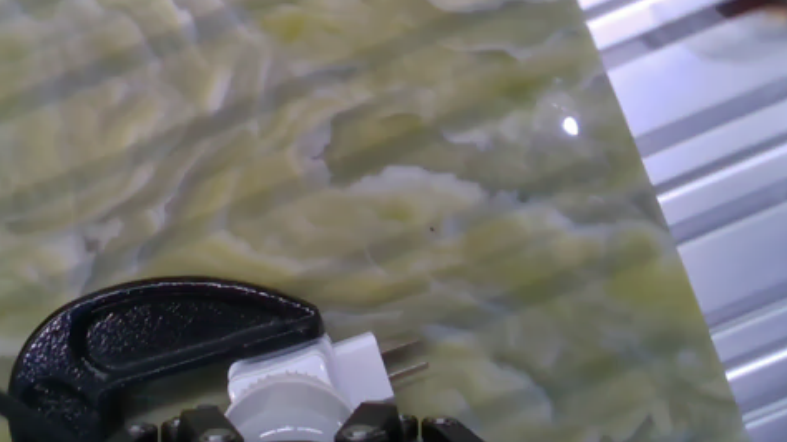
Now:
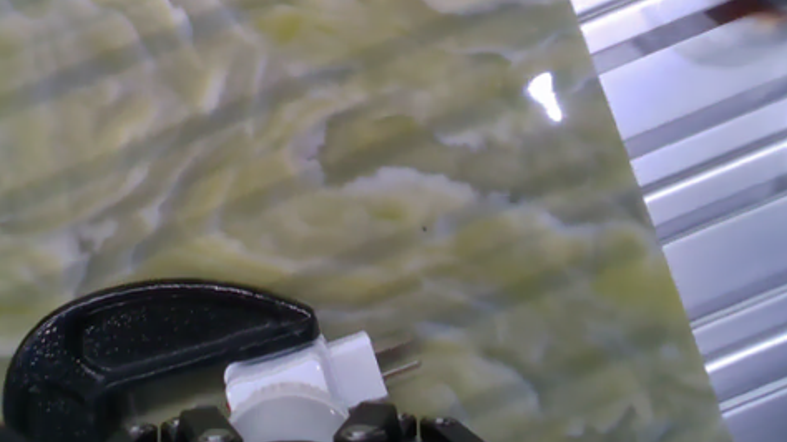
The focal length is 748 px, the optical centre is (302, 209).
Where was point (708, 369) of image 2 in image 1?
[728, 376]
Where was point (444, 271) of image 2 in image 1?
[451, 272]
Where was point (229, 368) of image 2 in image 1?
[233, 366]
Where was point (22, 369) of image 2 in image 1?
[27, 367]
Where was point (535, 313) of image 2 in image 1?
[546, 315]
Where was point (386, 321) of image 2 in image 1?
[393, 323]
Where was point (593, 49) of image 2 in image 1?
[601, 45]
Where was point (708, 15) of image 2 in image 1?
[717, 10]
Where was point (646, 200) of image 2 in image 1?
[659, 199]
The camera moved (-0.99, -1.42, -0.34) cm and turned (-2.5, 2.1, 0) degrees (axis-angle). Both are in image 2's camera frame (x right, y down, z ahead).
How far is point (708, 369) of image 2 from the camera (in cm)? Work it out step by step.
Match in image 1: (728, 376)
Lens distortion: small
Without the rotation = (728, 376) rotated by (2.5, -2.1, 0) degrees = (689, 339)
Disparity in y = 339 - 369 = -30 px
Pixels from centre = 339 - 209 = 130 px
Depth = (focal length · move down - pixels from centre · move ahead) / disparity = (748 · (-1.42) - 130 · (-0.34)) / (-30) = (-1062.16 - (-44.2)) / (-30) = -1017.96 / (-30) = 33.9 cm
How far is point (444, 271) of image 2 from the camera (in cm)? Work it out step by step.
Match in image 1: (451, 272)
Lens distortion: small
Without the rotation = (451, 272) rotated by (2.5, -2.1, 0) degrees = (422, 239)
Disparity in y = 239 - 271 = -32 px
Pixels from centre = 239 - 209 = 30 px
Depth = (focal length · move down - pixels from centre · move ahead) / disparity = (748 · (-1.42) - 30 · (-0.34)) / (-32) = (-1062.16 - (-10.2)) / (-32) = -1051.96 / (-32) = 32.9 cm
